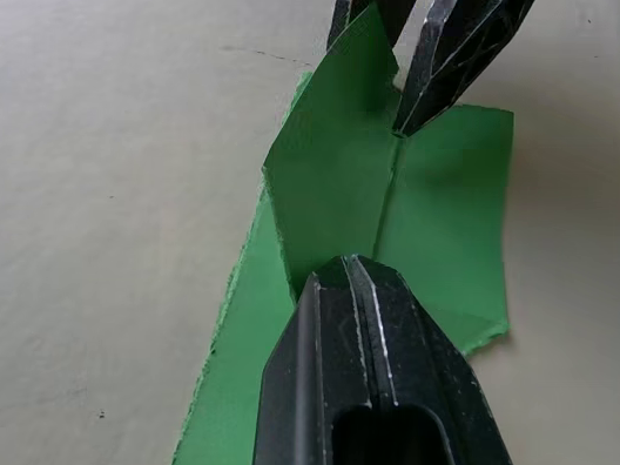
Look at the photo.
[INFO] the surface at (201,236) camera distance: 0.121 metres.
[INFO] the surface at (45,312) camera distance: 0.105 metres.
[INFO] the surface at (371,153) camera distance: 0.134 metres.
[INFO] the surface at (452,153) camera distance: 0.148 metres.
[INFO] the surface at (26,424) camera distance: 0.093 metres.
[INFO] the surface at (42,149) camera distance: 0.130 metres.
